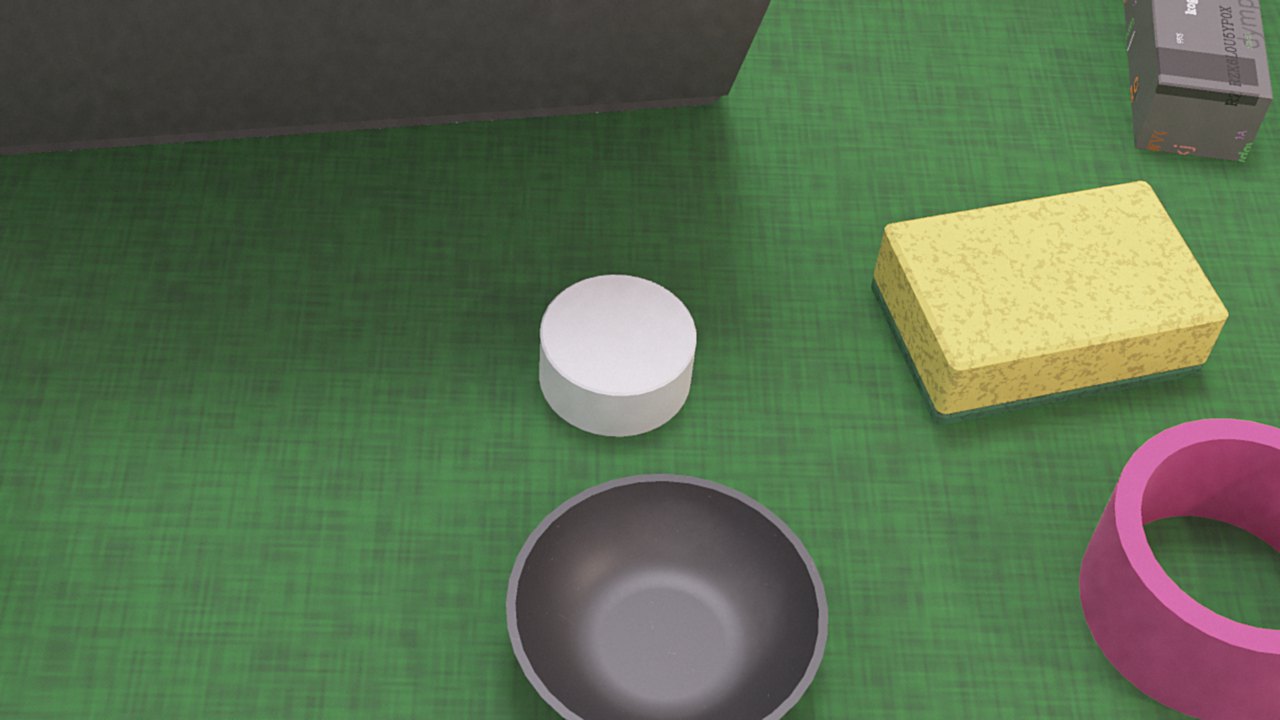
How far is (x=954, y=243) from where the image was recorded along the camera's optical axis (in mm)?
695

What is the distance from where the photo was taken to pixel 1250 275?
0.744m

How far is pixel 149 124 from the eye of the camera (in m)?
0.732

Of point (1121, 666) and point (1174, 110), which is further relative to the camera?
point (1174, 110)

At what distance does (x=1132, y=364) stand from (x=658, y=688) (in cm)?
22.6

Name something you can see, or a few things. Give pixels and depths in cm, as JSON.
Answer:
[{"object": "bowl", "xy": [666, 605], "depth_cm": 62.5}, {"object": "sponge", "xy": [1044, 301], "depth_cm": 67.9}]

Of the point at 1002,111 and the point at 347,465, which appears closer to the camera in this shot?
the point at 347,465

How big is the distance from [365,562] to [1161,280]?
0.316 meters

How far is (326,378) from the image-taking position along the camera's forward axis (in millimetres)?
682

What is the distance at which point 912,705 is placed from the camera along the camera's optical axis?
2.005ft

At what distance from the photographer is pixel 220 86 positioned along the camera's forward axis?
704 millimetres

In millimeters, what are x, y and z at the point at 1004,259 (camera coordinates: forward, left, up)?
(691, -139, 38)

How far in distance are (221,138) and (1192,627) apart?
1.406 ft

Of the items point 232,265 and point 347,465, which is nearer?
point 347,465

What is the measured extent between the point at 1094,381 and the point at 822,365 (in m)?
0.103

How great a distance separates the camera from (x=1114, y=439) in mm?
687

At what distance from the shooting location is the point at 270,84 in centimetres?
70.8

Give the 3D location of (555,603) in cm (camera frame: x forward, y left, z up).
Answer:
(61.5, 2.9, -8.2)
